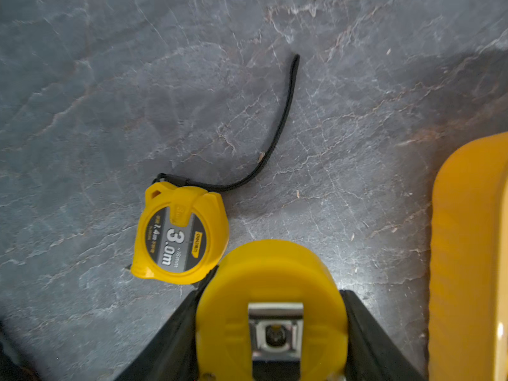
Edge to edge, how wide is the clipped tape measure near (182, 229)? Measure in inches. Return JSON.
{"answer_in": 2.3}
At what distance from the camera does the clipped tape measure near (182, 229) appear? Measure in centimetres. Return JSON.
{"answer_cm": 13.4}
